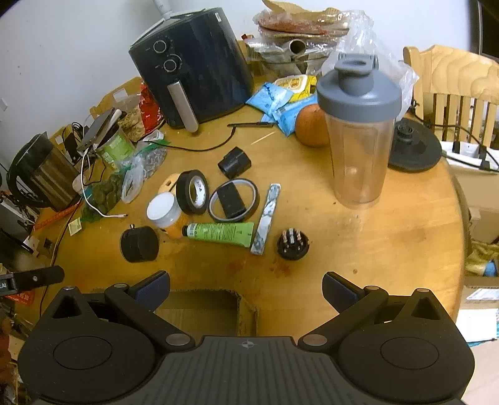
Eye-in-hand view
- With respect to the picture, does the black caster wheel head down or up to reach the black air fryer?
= up
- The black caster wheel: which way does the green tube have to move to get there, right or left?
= left
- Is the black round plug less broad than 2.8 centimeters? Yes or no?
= no
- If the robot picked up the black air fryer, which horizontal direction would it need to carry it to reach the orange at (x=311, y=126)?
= right
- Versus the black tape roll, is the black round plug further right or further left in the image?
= right
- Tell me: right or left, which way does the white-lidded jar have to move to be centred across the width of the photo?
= right
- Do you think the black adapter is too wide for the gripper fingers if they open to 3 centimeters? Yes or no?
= yes
